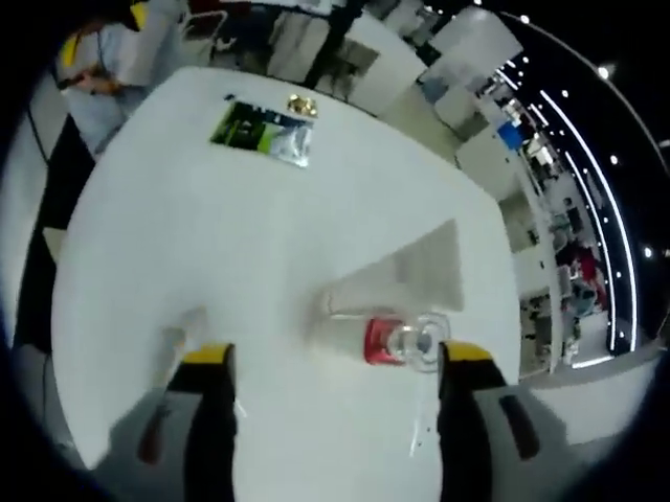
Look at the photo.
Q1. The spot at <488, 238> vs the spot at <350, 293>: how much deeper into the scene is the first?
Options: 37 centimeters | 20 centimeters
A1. 37 centimeters

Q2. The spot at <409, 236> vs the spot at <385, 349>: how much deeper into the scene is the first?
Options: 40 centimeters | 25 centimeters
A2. 25 centimeters

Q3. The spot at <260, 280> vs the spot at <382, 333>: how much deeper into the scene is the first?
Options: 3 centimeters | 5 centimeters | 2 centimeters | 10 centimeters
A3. 10 centimeters

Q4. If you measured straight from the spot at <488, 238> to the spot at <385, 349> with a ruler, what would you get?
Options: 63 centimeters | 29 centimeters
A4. 63 centimeters

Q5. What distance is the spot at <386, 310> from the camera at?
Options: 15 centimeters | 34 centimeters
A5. 15 centimeters

